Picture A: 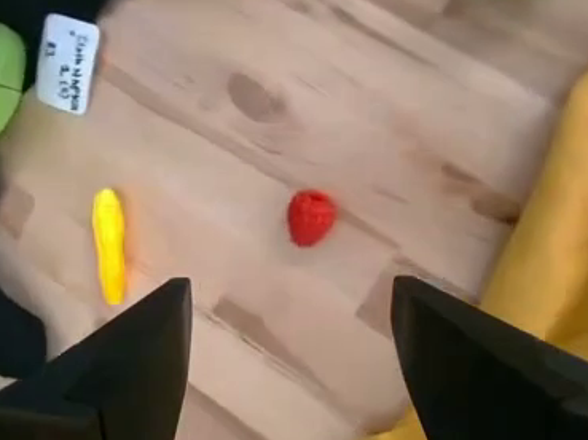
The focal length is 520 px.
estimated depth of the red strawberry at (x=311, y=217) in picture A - 247 mm
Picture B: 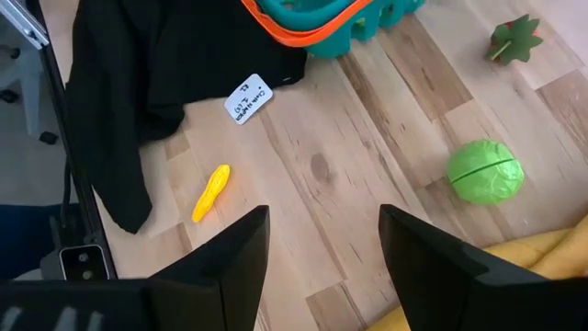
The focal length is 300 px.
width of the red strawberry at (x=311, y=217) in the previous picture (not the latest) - 24 mm
